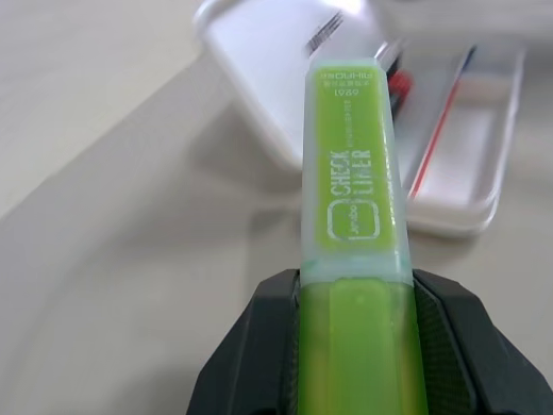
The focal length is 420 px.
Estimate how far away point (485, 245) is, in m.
0.18
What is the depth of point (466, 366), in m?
0.06
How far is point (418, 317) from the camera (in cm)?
8.5
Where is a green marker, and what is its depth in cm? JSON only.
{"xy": [363, 410], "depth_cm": 7.4}
